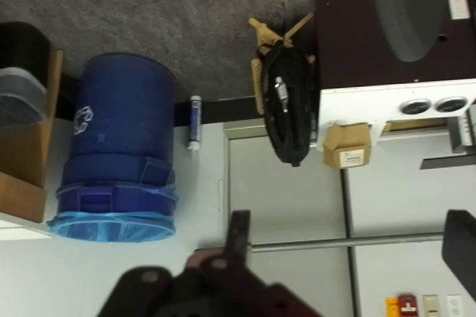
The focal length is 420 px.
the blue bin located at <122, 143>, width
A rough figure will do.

0.5 metres

